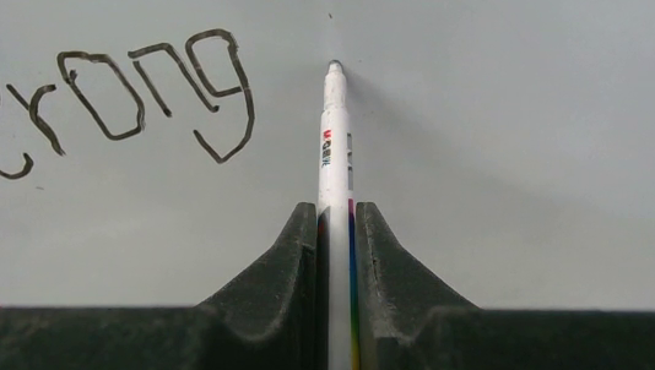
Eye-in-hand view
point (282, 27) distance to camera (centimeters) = 18.8
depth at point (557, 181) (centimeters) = 24.4
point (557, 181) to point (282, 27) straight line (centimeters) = 14.5
